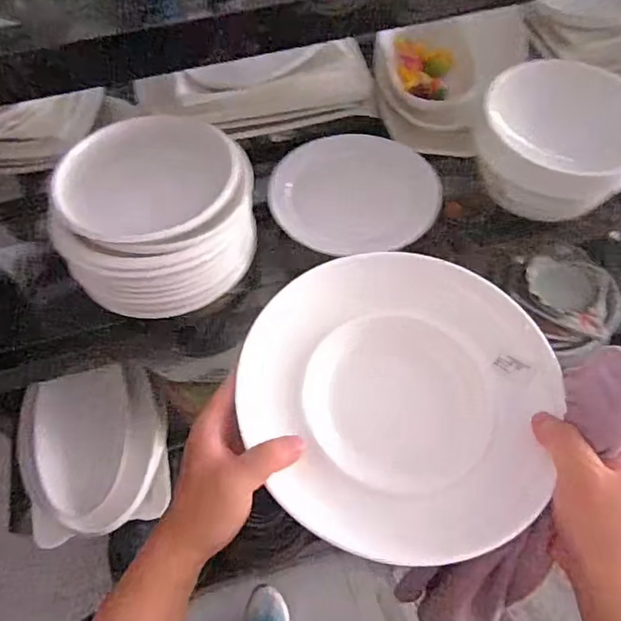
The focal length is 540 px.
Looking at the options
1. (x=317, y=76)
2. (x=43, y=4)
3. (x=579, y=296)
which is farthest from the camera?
(x=579, y=296)

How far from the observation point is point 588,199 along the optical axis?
0.729 m

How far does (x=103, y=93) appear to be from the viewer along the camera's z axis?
93.3 cm

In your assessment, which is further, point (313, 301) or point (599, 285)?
point (599, 285)

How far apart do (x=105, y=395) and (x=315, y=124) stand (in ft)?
1.952

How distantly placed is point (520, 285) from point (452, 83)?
1.240 feet

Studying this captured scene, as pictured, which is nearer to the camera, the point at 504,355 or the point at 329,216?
the point at 504,355

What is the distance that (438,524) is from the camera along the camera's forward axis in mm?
363

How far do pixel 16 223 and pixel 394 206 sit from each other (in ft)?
2.727

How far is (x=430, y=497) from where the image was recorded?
1.252 feet

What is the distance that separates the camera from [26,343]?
4.588ft

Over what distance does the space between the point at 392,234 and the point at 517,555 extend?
45.0 centimetres

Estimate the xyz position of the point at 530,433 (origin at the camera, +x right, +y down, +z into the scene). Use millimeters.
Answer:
(166, 92, 403)

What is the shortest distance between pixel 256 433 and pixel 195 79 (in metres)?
0.684

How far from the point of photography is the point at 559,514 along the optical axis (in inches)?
14.26

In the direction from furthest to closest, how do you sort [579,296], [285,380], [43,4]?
[579,296]
[43,4]
[285,380]

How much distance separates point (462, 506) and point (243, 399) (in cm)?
17.3

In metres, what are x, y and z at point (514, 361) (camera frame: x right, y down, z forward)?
(0.168, 0.042, 0.439)

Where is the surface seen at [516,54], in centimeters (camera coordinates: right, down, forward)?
(35.4, -44.1, 92.1)

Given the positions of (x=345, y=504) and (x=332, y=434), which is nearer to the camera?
(x=345, y=504)

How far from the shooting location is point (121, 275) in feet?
2.169

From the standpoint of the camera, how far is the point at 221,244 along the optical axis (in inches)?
27.02

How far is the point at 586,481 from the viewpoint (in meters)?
0.355
